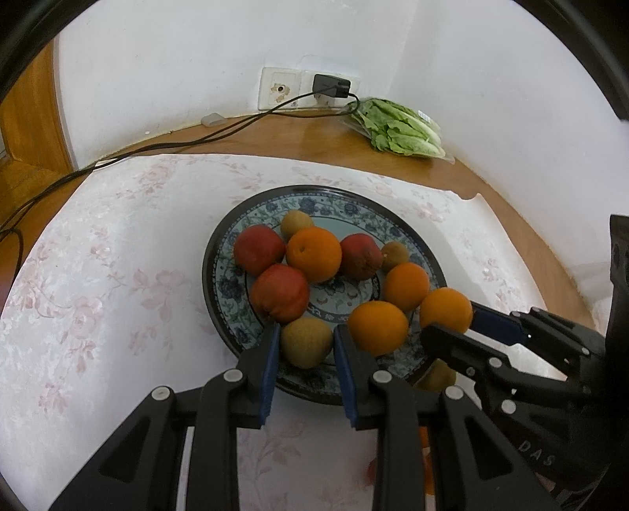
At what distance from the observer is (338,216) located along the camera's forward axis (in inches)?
8.15

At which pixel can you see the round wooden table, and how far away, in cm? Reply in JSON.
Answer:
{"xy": [314, 137], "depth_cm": 34.3}

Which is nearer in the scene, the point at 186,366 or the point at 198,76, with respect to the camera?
the point at 186,366

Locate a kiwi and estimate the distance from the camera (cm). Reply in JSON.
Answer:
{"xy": [306, 342], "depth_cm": 11.0}

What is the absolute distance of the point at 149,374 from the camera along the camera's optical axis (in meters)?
0.107

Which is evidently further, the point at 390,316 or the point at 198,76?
the point at 198,76

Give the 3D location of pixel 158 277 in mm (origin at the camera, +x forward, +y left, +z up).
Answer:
(145, 100, -5)

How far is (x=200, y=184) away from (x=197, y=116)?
0.203 meters

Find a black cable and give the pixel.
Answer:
[159,145]

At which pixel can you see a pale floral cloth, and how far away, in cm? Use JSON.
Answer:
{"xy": [117, 256], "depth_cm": 14.6}

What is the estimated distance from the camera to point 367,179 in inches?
11.00

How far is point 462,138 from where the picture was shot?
46.2 cm

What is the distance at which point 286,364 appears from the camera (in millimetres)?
120

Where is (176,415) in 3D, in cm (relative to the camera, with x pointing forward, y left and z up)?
(6.2, 4.2, -4.8)

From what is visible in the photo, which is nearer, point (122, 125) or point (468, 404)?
point (468, 404)

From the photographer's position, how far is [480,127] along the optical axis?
408 millimetres

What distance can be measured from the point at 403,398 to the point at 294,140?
1.149ft

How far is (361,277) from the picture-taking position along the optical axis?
0.516 feet

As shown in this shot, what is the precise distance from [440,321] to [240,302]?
0.118 m

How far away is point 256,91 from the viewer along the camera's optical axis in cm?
34.3

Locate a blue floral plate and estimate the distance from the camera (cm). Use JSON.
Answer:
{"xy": [223, 275], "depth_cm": 14.4}

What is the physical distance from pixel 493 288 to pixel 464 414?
22.0 cm
